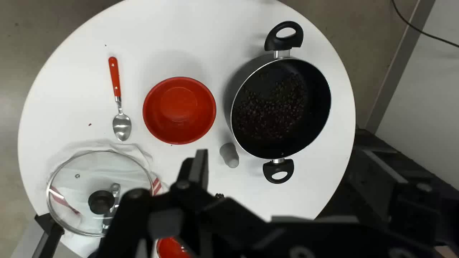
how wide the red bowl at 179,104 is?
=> 6.3 inches
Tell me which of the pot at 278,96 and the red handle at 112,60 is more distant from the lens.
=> The pot
